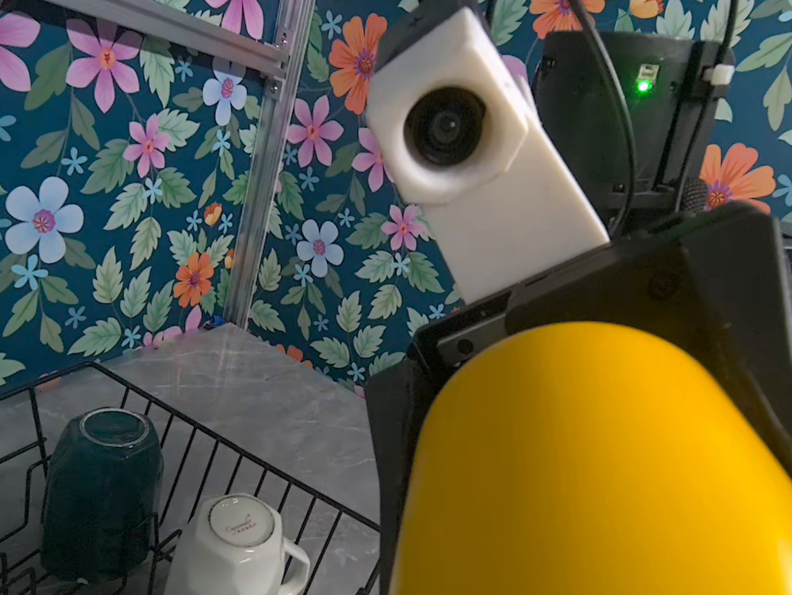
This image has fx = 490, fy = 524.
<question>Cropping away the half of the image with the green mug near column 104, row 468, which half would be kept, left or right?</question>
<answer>right</answer>
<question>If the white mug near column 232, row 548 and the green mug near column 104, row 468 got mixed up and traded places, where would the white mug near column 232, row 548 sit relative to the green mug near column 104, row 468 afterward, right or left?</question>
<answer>left</answer>
